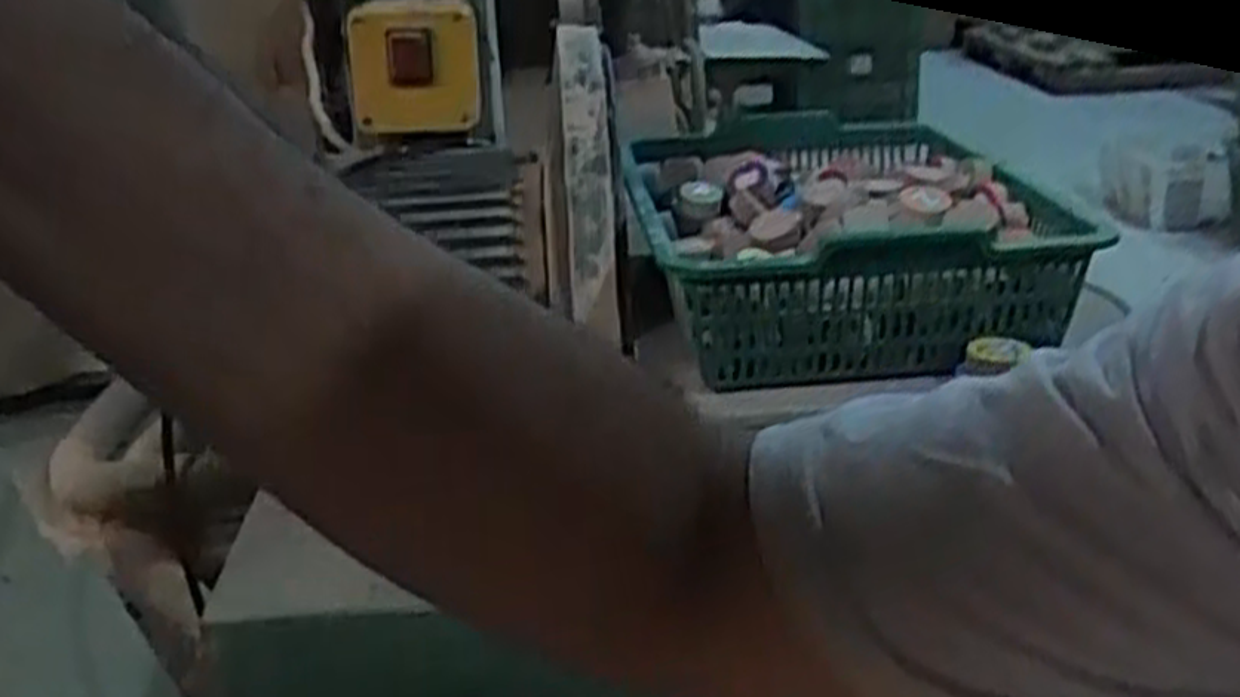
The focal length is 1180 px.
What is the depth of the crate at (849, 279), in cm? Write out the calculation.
Edges: (657, 267), (1115, 229)
True size ≈ 28.2 cm
Size in pixels = √((1115 - 657)² + (267 - 229)²) = 460 px
Distance = focal length × true size / size in pixels = 1180 × 28.2 / 460 = 72.3 cm
